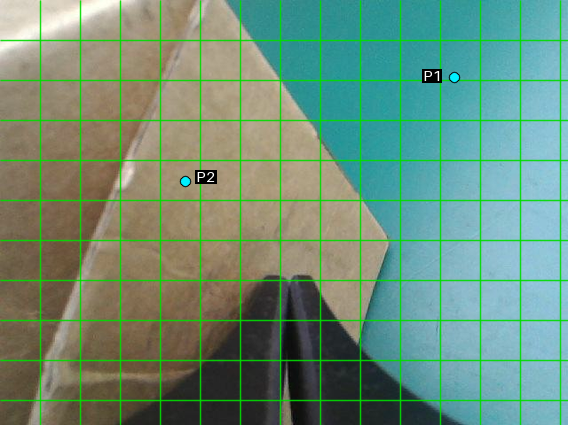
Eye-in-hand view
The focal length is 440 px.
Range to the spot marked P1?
0.274 m
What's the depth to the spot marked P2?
0.093 m
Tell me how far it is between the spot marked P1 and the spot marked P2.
0.232 m
